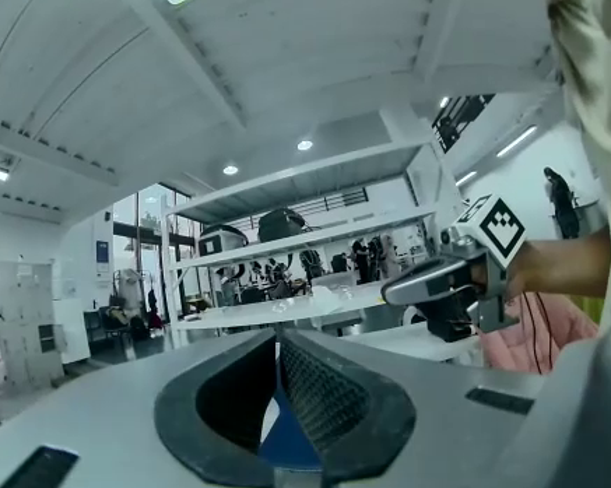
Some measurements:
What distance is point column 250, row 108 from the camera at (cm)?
188.7cm.
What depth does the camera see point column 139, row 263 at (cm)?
445.2cm.
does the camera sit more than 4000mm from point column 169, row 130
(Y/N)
N.
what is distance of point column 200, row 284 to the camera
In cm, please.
691.5cm.
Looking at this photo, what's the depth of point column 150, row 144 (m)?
1.899m.
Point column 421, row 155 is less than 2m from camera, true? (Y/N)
Y.
